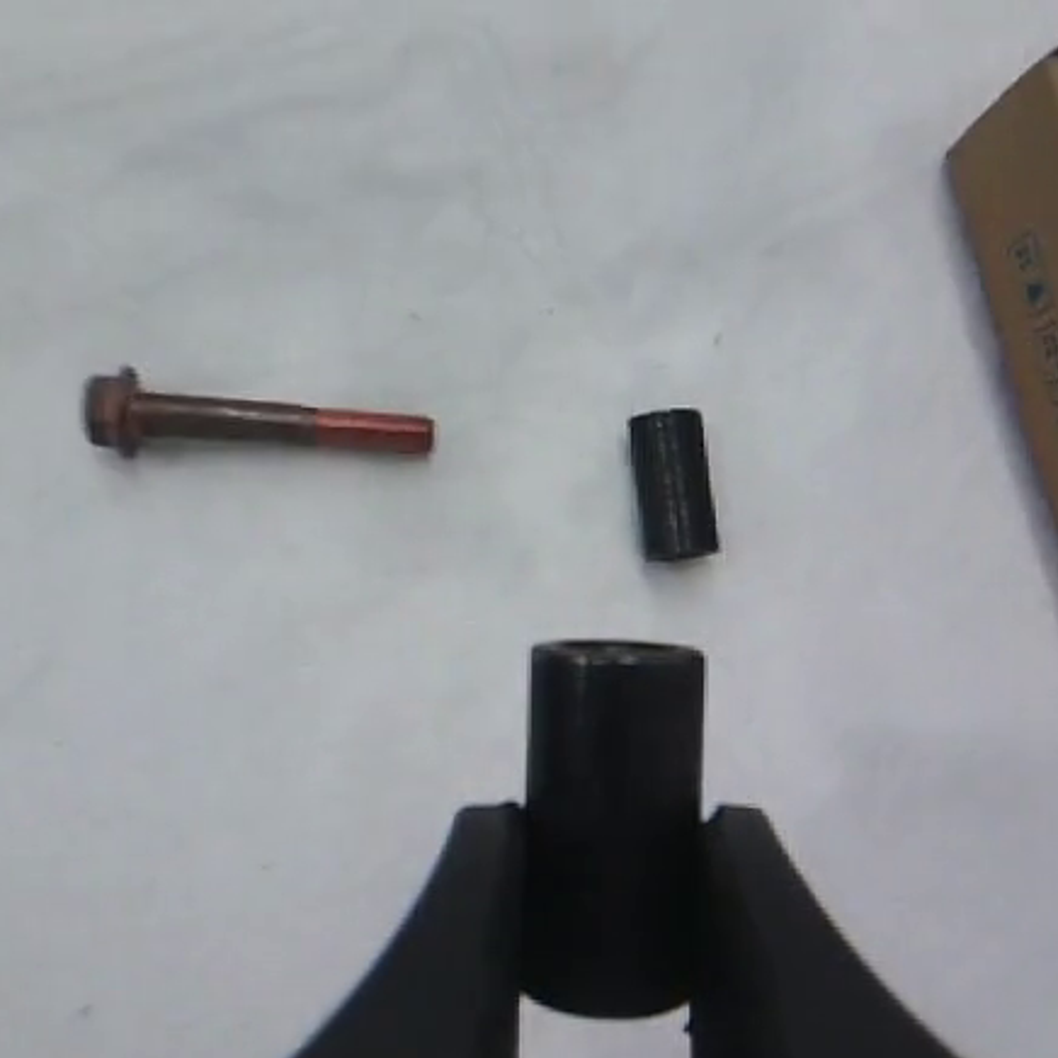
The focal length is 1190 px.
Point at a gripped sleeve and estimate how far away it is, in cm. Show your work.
Position in the image: (615, 731)
Opposite edges: (524, 827), (699, 832)
Size in pixels = sqrt((699 - 524)^2 + (832 - 827)^2) = 175 px
Actual size: about 1.7 cm
Distance from the camera = focal length * actual size / size in pixels = 1190 * 1.7 / 175 = 11.6 cm
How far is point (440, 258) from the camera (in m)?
0.276
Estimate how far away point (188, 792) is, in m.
0.259
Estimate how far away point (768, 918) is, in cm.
9.1
